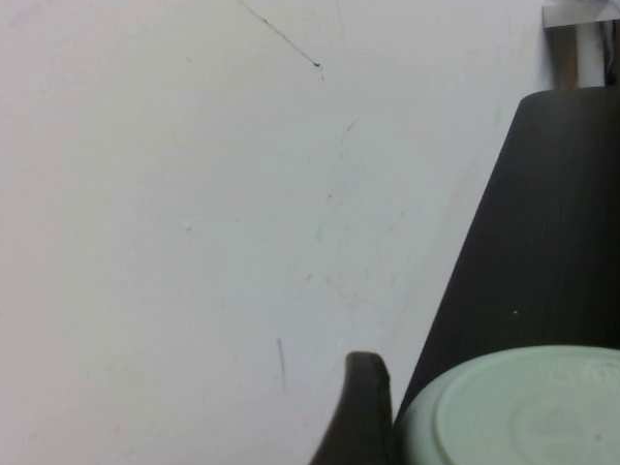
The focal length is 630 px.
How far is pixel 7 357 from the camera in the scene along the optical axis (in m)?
0.17

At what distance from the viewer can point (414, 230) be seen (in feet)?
1.41

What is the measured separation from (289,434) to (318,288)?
7.1 cm

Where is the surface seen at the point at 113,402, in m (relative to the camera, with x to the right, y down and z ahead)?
(-0.062, 0.054, 0.200)

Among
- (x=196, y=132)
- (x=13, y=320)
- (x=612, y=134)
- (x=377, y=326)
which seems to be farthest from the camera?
(x=612, y=134)

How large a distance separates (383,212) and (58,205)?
0.23 m

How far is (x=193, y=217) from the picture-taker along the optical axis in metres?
0.23

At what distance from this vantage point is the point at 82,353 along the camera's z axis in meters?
0.19

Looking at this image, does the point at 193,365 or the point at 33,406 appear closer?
the point at 33,406

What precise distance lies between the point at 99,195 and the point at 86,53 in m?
0.04

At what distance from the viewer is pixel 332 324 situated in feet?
1.07

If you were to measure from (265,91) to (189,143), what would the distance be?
0.06m

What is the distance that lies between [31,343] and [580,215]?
0.47m

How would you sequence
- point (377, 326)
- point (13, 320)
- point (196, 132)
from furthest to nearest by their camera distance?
point (377, 326), point (196, 132), point (13, 320)

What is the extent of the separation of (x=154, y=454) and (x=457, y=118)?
37.2 cm

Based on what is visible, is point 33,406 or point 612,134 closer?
point 33,406

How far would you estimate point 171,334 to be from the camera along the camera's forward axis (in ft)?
0.73

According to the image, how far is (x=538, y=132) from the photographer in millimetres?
642

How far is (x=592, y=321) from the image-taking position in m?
0.45

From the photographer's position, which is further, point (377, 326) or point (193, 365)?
point (377, 326)

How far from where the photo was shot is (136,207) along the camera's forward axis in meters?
0.21

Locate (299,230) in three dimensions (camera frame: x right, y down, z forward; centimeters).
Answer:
(-0.5, -0.1, 29.6)

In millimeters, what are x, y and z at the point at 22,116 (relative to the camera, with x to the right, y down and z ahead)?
(-77, -31, 171)
